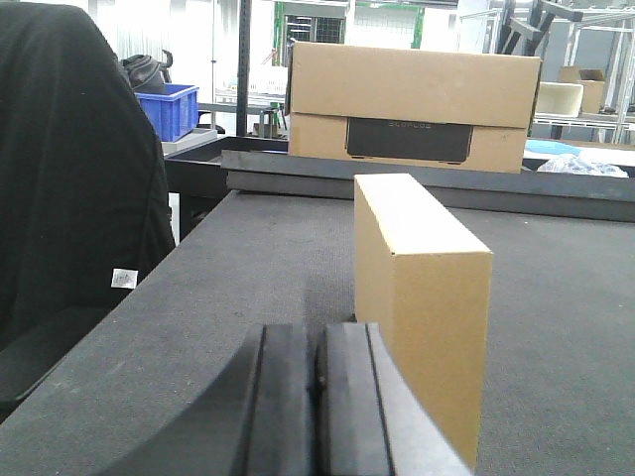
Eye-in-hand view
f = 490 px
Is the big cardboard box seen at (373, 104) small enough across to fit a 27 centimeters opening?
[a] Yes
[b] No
a
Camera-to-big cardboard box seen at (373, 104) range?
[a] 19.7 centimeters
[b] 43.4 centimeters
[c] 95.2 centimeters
c
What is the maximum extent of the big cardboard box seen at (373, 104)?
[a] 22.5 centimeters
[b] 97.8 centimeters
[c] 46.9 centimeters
c
